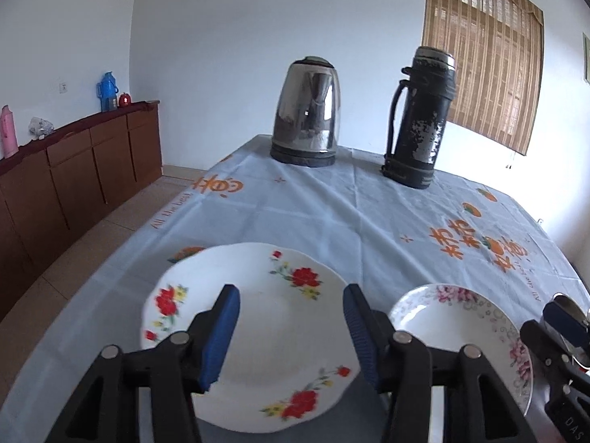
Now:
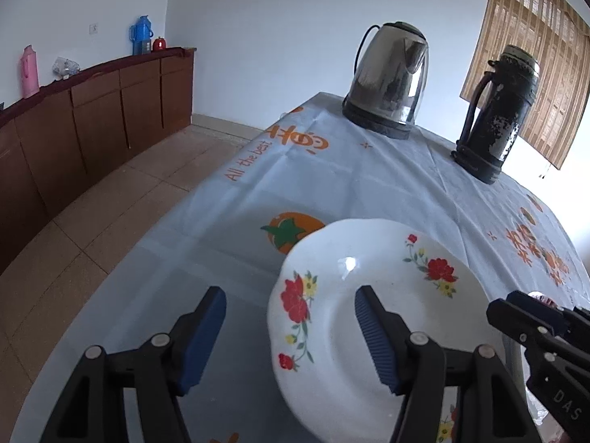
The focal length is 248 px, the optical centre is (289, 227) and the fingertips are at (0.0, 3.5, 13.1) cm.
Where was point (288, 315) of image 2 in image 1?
[158, 310]
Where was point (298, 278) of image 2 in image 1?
[171, 288]
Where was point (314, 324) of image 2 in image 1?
[181, 318]
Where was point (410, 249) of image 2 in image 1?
[275, 263]
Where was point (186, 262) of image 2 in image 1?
[117, 286]
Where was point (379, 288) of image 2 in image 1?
[246, 296]
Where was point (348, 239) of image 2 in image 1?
[216, 260]
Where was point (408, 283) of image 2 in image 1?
[274, 291]
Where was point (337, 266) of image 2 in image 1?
[206, 280]
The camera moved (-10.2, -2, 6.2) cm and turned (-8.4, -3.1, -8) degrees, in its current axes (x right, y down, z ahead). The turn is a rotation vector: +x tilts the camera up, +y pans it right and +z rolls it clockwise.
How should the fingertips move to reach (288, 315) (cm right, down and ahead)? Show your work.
In image 1: (158, 310)
Lens distortion: too large to triangulate
Estimated depth ~ 12.3 cm
Right of the camera ~ -0.1 cm
Down from the camera ~ 4.6 cm
From the fingertips = (right, down, depth) - fingertips = (-0.1, 4.6, 12.3) - (0.0, 3.5, 13.1) = (-0.1, 1.1, -0.8) cm
Would the fingertips close on that exact spot? yes
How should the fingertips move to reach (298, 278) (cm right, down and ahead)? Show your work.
In image 1: (171, 288)
Lens distortion: too large to triangulate
Estimated depth ~ 14.2 cm
Right of the camera = (x - centre x) * depth / focal length = (298 - 289) * 14.2 / 248 = 0.5 cm
Down from the camera = (y - centre y) * depth / focal length = (278 - 227) * 14.2 / 248 = 2.9 cm
From the fingertips = (right, down, depth) - fingertips = (0.5, 2.9, 14.2) - (0.0, 3.5, 13.1) = (0.5, -0.6, 1.1) cm
Would the fingertips close on that exact spot? maybe
